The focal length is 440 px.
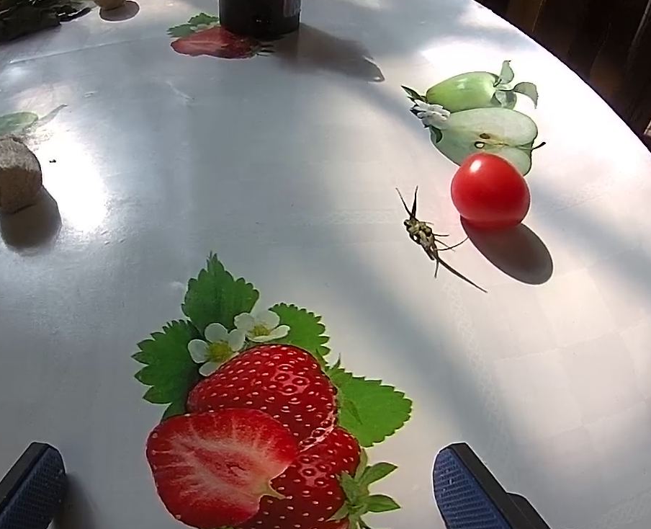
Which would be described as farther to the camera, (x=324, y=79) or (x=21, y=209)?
(x=324, y=79)

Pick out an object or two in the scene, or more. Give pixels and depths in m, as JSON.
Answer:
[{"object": "cherry tomato", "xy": [490, 191], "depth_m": 0.158}, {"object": "loose green stem", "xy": [425, 240], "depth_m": 0.163}]

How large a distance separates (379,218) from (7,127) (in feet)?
0.64

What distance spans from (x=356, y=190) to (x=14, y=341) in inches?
5.41

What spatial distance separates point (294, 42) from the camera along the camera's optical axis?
0.27 m

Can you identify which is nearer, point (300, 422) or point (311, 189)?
point (300, 422)

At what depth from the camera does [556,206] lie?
18.1 cm

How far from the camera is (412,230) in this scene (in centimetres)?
16.5

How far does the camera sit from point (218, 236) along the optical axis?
5.94 inches

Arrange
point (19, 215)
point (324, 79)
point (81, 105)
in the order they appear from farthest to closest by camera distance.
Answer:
point (324, 79)
point (81, 105)
point (19, 215)

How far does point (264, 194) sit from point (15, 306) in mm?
100

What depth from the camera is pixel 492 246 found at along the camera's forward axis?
6.61 inches

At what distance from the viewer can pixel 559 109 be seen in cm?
20.3

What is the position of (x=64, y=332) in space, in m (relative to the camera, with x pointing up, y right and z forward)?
(-0.020, -0.080, 0.119)

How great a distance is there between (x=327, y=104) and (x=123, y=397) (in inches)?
6.71

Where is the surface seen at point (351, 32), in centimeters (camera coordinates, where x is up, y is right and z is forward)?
(16.9, 2.5, 29.2)

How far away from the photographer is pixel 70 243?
0.14 m

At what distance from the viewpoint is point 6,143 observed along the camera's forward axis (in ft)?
0.46
